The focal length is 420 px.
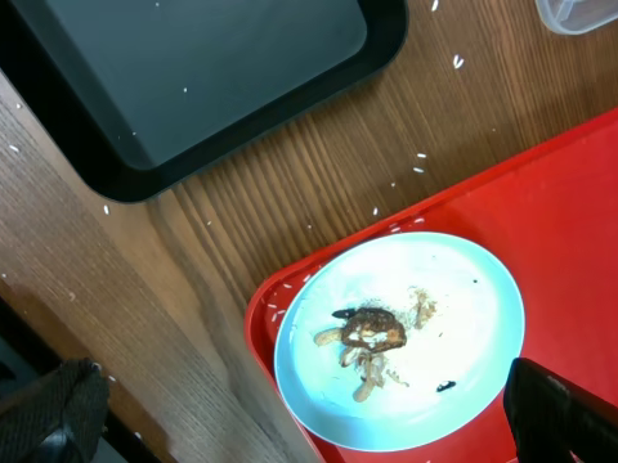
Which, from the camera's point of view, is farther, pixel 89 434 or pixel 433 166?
pixel 433 166

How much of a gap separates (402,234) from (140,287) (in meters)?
0.180

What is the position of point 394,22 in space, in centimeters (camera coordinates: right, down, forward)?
(4.5, -11.0, 21.9)

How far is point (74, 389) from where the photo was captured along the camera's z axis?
0.083 meters

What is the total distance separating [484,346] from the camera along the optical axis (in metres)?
0.321

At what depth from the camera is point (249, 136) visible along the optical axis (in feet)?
0.761

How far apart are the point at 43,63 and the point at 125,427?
0.791ft

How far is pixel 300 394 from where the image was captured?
0.312m

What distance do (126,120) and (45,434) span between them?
20.6 cm

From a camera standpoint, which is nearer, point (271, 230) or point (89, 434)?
point (89, 434)

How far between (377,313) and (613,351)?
225 millimetres

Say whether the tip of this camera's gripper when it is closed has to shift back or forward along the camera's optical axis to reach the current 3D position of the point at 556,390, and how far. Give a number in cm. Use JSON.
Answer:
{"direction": "back", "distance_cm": 1.9}

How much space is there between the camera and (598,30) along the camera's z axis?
265mm

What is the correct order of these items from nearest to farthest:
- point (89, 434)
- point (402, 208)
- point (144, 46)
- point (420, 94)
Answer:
point (89, 434)
point (144, 46)
point (420, 94)
point (402, 208)

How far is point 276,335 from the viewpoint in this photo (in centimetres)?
30.3

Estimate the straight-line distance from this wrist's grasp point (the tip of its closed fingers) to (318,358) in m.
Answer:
0.223

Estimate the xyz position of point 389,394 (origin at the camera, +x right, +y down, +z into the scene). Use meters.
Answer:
(0.063, 0.128, 0.328)

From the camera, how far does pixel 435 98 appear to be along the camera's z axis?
0.871 feet

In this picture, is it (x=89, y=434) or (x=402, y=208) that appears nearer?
(x=89, y=434)

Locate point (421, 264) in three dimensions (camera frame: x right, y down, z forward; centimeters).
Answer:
(7.9, 2.3, 29.2)

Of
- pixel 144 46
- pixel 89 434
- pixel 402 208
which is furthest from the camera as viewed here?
pixel 402 208

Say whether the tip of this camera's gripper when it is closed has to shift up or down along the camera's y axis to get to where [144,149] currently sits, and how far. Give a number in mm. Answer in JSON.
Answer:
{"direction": "up", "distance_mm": 83}

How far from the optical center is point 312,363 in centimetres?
31.1

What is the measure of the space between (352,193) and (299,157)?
0.141ft

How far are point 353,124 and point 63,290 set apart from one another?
0.722 feet

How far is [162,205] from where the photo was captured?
0.873 ft

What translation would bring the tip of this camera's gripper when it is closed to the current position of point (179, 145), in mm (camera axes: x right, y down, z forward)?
(-77, -86, 157)
